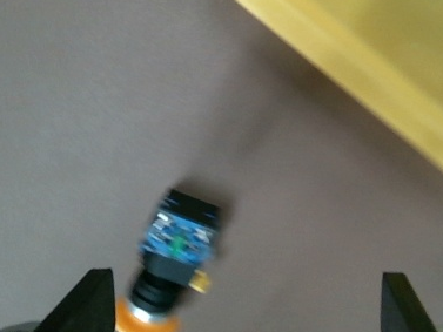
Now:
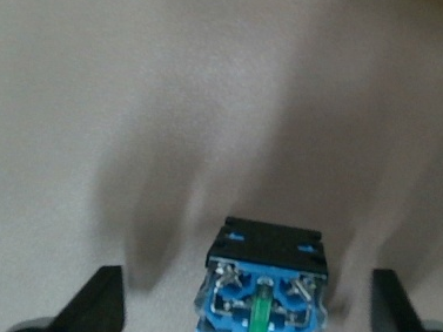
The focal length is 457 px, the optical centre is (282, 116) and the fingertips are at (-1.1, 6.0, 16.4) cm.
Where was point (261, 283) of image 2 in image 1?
[181, 228]
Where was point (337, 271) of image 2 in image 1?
[225, 232]
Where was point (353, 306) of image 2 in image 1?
[231, 254]
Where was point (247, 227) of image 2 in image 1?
[180, 197]
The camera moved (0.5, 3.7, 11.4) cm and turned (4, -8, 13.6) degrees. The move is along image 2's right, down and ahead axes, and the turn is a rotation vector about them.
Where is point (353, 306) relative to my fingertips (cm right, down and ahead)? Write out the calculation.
Same point in image 1: (231, 254)
Lens distortion: small
Without the rotation = (231, 254) rotated by (-4, 8, -13.6) degrees = (332, 290)
Disparity in x = 332 - 353 = -21 px
Pixels from centre = 332 - 282 = 50 px
Depth = (focal length · move right - pixels from centre · move ahead) / disparity = (457 · 0.5 - 50 · 11.4) / (-21) = (228.5 - 570) / (-21) = -341.5 / (-21) = 16.3 cm
Right of the camera = (x - centre x) · depth / focal length = (353 - 282) · 16.3 / 457 = 2.5 cm
Down from the camera = (y - centre y) · depth / focal length = (306 - 116) · 16.3 / 457 = 6.8 cm
From the fingertips = (right, down, depth) - fingertips = (2.5, 6.8, 16.3) - (-1.1, 6.0, 16.4) = (3.6, 0.8, -0.1) cm
Between the fingers? maybe
